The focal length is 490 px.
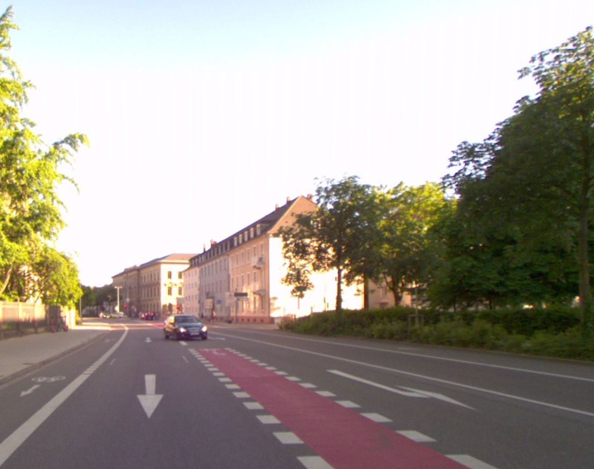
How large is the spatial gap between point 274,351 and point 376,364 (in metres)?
4.91

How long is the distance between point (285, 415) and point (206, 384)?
3.39 m

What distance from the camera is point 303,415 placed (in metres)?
7.44

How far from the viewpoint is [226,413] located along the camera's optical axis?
24.1 feet

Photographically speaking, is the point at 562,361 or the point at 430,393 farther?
the point at 562,361

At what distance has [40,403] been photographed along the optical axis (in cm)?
770

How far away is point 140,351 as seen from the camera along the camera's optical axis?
18.9 metres

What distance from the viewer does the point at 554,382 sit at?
1230cm

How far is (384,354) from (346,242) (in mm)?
15637

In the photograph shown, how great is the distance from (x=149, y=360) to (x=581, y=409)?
11.1m

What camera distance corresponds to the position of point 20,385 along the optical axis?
9.67 meters

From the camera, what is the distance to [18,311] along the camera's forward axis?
25.0 meters

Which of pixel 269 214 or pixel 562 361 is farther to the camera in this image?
pixel 269 214

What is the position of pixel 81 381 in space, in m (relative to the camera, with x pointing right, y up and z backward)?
(-5.08, -3.42, -10.42)

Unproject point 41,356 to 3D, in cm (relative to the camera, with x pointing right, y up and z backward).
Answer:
(-906, -423, -1544)

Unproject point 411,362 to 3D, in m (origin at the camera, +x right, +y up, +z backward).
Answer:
(3.25, -3.94, -15.82)

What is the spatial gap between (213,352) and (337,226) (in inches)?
671

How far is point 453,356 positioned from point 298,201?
50.3m

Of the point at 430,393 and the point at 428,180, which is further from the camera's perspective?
the point at 428,180

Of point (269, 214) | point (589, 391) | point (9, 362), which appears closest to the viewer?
point (589, 391)

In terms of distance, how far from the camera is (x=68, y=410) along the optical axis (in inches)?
282

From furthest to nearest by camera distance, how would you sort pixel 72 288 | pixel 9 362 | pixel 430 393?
pixel 72 288 > pixel 9 362 > pixel 430 393

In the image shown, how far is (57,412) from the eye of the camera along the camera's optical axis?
6987 mm
